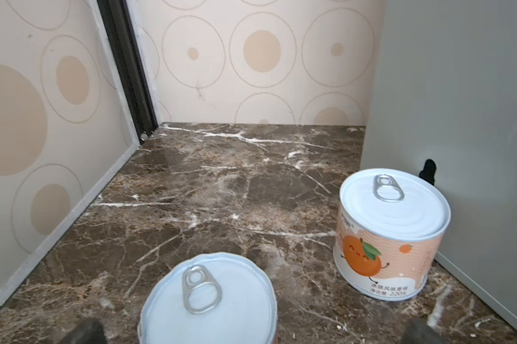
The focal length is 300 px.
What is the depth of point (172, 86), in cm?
51.2
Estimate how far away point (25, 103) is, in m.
0.329
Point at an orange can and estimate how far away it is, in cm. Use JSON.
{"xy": [392, 231], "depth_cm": 20.0}
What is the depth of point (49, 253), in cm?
28.7
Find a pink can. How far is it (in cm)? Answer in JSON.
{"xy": [210, 332], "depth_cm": 15.5}
